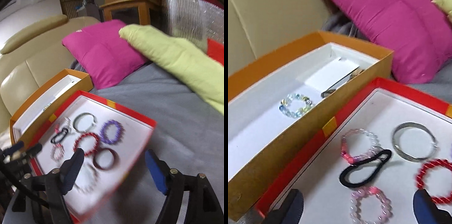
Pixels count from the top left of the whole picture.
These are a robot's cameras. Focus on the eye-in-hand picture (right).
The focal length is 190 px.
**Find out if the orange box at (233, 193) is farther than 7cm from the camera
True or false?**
True.

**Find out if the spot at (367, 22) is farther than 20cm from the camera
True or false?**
True.

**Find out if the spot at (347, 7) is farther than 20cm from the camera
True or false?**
True.

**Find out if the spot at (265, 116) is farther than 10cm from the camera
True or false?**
True.

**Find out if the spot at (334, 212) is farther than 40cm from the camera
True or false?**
False.

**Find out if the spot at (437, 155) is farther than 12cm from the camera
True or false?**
True.

